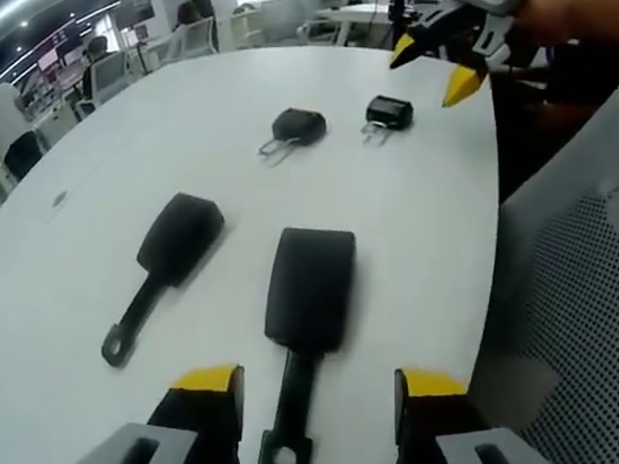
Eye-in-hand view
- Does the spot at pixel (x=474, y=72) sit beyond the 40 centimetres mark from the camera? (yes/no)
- no
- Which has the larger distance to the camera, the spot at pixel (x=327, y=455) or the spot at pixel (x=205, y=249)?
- the spot at pixel (x=205, y=249)
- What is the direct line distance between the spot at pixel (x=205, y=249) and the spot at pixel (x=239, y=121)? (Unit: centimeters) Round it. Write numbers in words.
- twenty-two centimetres
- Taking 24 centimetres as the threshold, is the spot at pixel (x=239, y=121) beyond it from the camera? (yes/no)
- yes
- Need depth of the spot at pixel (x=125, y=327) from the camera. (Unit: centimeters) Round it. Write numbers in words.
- seventeen centimetres
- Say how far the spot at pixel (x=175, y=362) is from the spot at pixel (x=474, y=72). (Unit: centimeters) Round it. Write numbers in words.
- thirty-five centimetres
